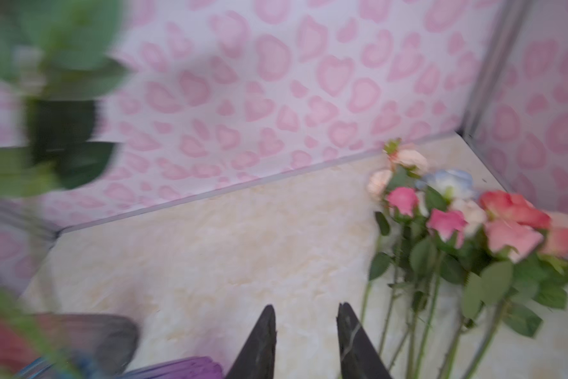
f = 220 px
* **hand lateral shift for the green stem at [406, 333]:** 15 cm right
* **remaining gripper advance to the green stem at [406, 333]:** 13 cm
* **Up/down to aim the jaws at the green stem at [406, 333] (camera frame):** down
